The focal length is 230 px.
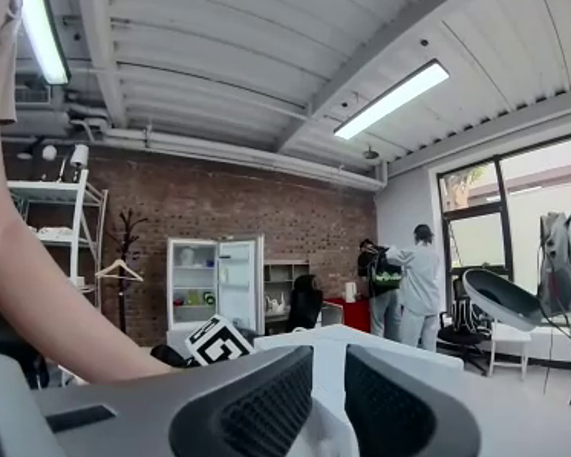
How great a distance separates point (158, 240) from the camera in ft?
8.566

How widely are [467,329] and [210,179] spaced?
3.532 metres

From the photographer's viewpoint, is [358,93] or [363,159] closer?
[358,93]

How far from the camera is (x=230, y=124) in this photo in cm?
280.3

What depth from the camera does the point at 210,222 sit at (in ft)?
9.475

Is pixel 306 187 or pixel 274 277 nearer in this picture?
pixel 274 277

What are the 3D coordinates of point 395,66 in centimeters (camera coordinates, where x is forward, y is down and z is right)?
(164.7, -146.4, 91.1)

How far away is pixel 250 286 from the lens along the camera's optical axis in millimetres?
1957

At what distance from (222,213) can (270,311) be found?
1.353 metres

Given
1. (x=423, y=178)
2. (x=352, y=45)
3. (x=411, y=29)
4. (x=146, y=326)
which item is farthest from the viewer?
(x=423, y=178)

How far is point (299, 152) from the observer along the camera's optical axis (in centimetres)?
349.0

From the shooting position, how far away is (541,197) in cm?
171.6

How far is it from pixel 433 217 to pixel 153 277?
3.771 meters

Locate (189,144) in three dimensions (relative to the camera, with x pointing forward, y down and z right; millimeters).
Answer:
(2496, -927, -1094)

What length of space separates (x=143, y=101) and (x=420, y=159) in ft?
12.259

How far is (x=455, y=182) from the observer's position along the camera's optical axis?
2.854 metres

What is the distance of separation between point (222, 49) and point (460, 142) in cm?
298.0

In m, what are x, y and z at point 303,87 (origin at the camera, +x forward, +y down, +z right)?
(2.107, -1.404, 0.138)

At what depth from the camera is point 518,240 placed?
1972 millimetres

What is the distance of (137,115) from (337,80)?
236.3 cm

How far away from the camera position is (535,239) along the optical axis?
1.776m

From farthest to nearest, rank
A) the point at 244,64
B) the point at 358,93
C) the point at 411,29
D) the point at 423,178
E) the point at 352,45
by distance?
the point at 423,178
the point at 358,93
the point at 244,64
the point at 352,45
the point at 411,29

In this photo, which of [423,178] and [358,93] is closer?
[358,93]
